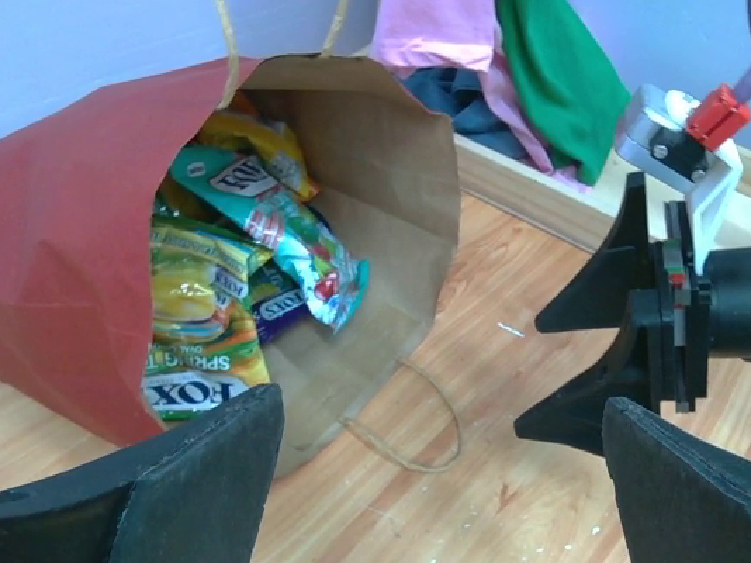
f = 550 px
**Which way must you shift to be aligned with the paper bag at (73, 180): left or right?**
left

**Robot, how far forward along the gripper's axis is the paper bag from your fingertips (cm)?**
12.9 cm

